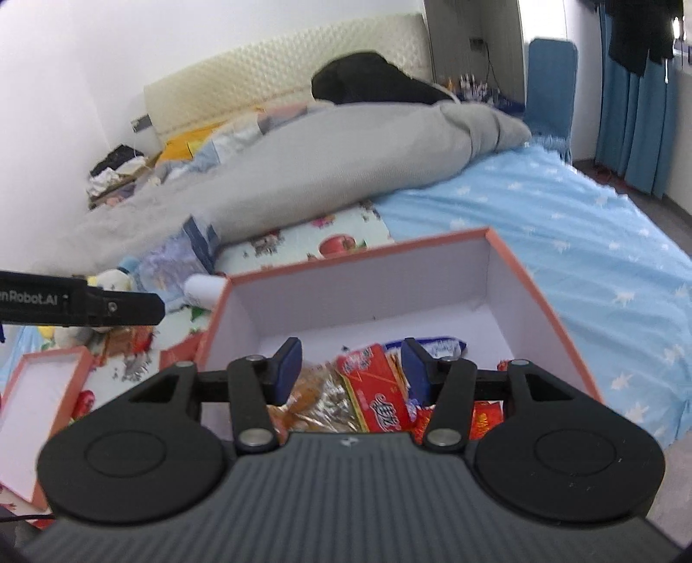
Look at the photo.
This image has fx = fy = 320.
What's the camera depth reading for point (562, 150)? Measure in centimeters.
Maybe 127.3 centimeters.
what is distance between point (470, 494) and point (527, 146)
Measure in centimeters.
About 103.1 centimeters, straight-line.
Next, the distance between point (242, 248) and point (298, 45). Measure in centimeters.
Approximately 156.0 centimeters.
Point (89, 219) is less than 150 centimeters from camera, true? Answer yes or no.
yes
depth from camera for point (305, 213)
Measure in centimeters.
Roughly 68.5 centimeters.
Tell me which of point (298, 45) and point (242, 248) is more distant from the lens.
Farther: point (298, 45)
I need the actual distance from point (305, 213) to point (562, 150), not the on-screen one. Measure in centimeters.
137.8 centimeters or so.
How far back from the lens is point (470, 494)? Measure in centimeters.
About 4.0 centimeters from the camera.
